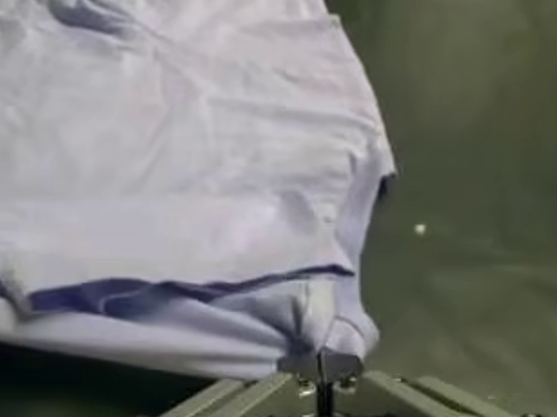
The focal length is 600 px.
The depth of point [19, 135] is 35.3 centimeters.
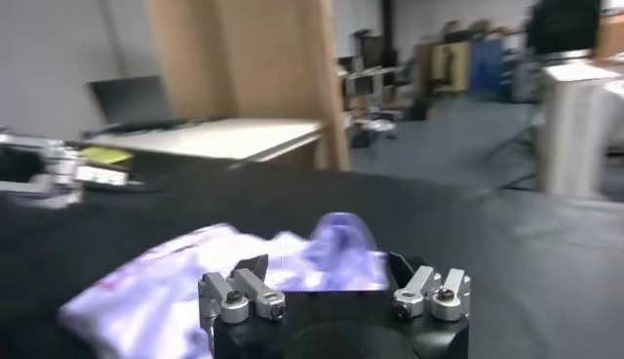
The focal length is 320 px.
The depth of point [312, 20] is 134.2 centimeters.
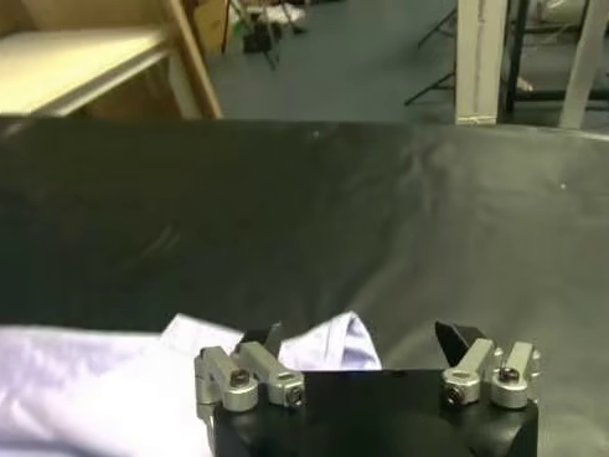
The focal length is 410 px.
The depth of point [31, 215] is 50.3 centimeters.
